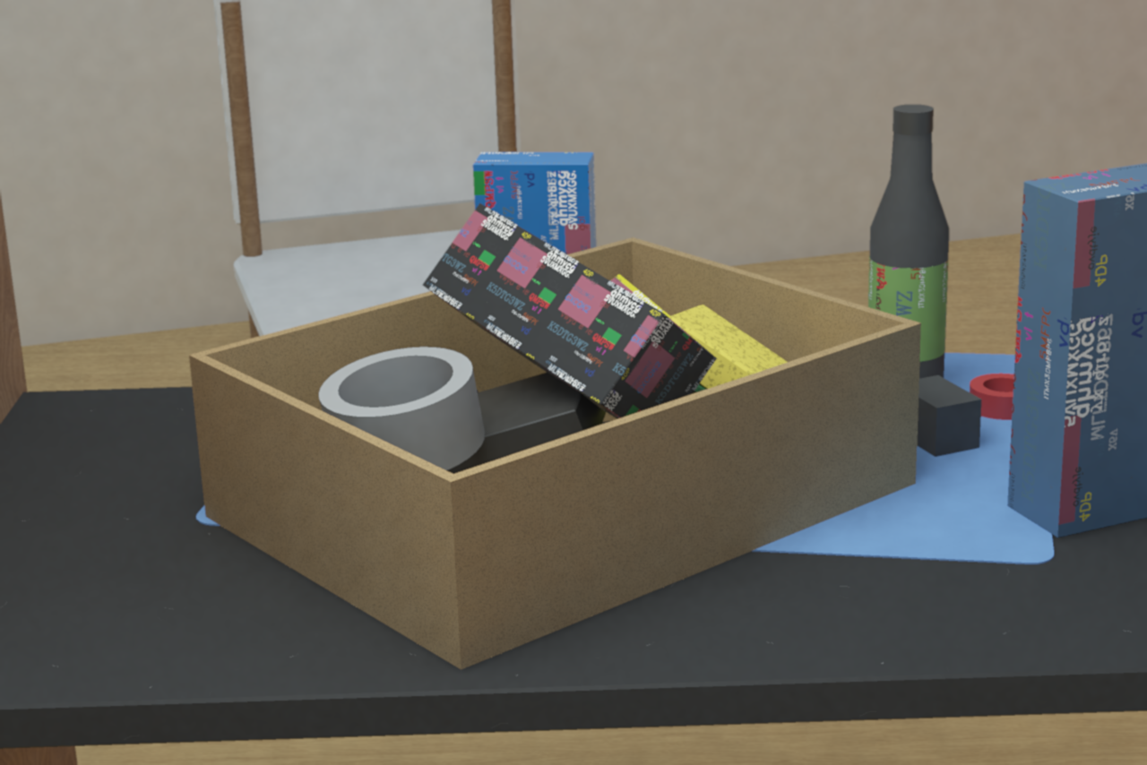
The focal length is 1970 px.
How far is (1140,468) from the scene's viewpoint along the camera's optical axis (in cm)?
131.0

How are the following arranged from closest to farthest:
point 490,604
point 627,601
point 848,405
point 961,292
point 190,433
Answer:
point 490,604, point 627,601, point 848,405, point 190,433, point 961,292

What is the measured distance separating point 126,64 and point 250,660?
9.136ft

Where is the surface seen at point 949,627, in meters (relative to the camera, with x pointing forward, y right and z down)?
(1.190, 0.227, 0.148)

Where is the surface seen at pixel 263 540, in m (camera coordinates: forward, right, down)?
(1.315, -0.207, 0.106)

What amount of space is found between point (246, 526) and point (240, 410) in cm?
8.6

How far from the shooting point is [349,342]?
1.408 metres

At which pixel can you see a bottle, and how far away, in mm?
(912, 238), 1478 mm

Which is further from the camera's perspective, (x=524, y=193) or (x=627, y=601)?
(x=524, y=193)

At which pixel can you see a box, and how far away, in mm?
(567, 317), 1296 mm

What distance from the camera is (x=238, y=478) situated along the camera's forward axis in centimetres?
132.1

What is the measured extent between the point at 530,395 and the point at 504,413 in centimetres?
2.6

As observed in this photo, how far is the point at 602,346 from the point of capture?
127.0 cm

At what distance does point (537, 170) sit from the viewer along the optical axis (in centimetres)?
158.5

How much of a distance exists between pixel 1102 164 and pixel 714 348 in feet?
10.786

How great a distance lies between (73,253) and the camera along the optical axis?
385.9cm

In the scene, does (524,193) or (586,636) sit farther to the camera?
(524,193)

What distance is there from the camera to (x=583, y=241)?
1601 mm

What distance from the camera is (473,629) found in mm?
1155
